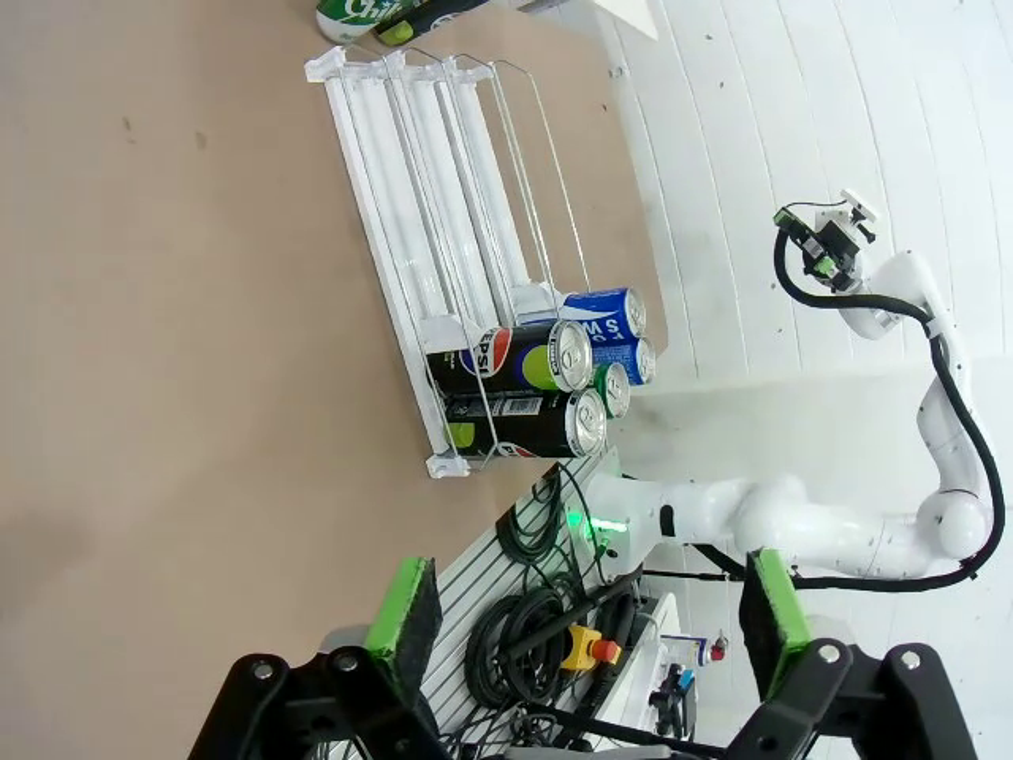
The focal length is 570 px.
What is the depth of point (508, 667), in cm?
75.9
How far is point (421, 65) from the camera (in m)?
0.518
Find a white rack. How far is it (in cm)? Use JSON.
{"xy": [409, 110], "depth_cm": 49.0}
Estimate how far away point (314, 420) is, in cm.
41.0
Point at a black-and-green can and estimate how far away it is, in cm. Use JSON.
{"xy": [610, 376], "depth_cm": 50.3}
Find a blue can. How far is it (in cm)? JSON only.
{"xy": [635, 355], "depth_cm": 55.6}
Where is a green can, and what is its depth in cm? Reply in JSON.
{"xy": [350, 24], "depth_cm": 40.2}
